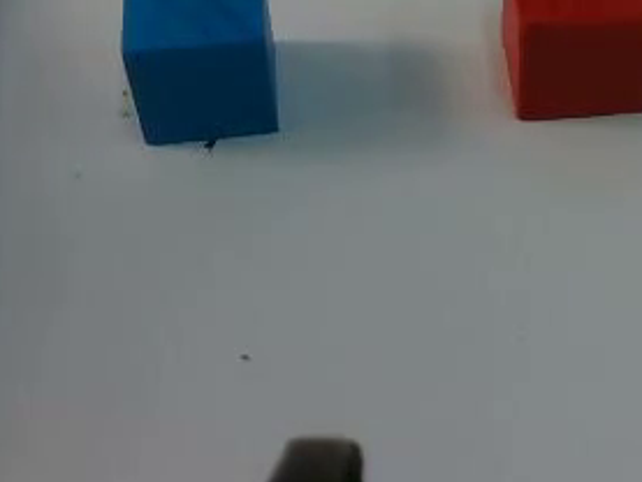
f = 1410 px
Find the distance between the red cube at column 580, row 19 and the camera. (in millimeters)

Approximately 464 millimeters

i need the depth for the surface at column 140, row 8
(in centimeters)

Approximately 48.5 centimeters

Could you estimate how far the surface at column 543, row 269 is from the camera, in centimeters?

Approximately 46.2 centimeters

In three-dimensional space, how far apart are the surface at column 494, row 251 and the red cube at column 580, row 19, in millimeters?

Approximately 83 millimeters

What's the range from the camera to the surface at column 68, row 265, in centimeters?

Approximately 48.0 centimeters

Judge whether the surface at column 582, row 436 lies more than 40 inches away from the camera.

No

